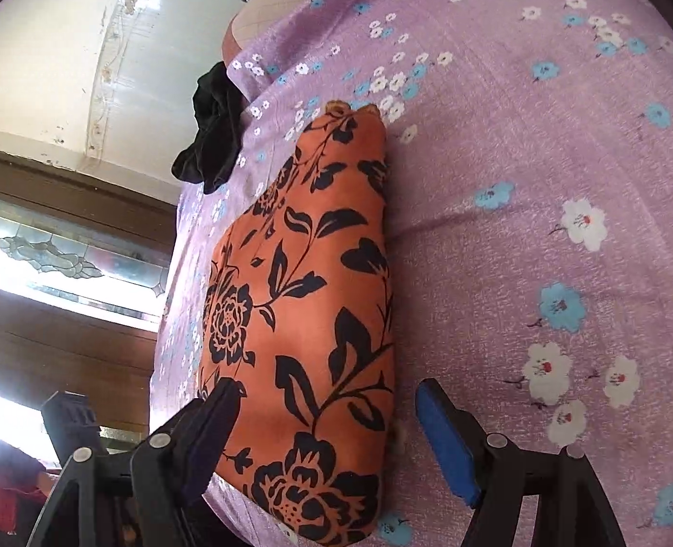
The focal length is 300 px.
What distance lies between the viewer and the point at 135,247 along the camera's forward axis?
3.418 ft

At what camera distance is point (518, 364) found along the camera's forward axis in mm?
107

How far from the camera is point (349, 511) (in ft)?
0.32

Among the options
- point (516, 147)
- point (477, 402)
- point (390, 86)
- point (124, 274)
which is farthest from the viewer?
point (124, 274)

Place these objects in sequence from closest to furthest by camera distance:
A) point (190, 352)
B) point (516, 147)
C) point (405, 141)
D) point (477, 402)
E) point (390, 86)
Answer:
point (477, 402)
point (516, 147)
point (405, 141)
point (390, 86)
point (190, 352)

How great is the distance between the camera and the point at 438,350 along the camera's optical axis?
14.1 centimetres

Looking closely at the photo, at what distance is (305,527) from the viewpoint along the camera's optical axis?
9.9 centimetres

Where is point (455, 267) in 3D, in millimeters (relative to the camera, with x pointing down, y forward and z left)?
(-4, 153, -65)

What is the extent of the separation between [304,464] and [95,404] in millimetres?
1144

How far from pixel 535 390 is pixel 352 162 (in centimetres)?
16.0

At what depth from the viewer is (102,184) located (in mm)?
956

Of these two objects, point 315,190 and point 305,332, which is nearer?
point 305,332

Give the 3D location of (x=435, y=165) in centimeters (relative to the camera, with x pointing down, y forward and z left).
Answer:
(-7.5, 18.5, -6.8)

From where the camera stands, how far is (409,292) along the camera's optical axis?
0.555 ft

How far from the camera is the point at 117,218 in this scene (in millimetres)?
995

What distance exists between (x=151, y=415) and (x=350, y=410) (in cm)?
75.5

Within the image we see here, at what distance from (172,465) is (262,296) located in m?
0.13

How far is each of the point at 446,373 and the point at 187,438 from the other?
0.387ft

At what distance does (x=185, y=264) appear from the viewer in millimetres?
647

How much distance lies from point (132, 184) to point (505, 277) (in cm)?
142.4

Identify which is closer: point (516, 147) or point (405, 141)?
point (516, 147)

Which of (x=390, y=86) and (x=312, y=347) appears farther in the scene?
(x=390, y=86)

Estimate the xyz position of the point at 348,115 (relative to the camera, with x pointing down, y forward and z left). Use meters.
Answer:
(-0.117, 0.196, -0.010)
